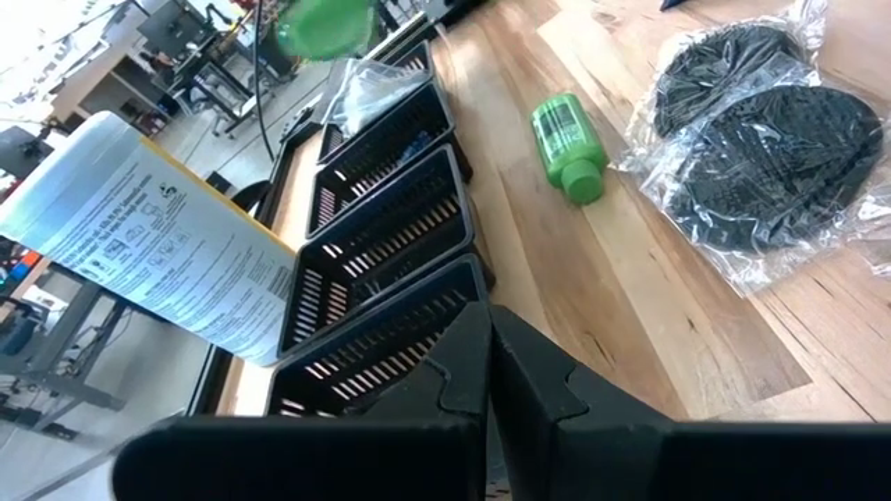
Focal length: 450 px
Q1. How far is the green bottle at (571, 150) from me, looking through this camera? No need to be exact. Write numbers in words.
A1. eleven inches

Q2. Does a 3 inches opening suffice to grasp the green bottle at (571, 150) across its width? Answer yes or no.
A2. yes

